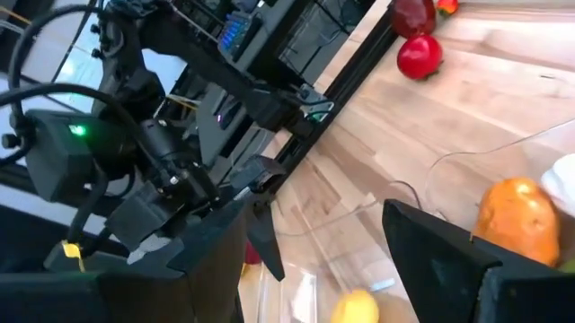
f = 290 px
Q: how far are the fingertips from the pumpkin @ <517, 220>? Answer in a sentence.
The gap is 244 mm.
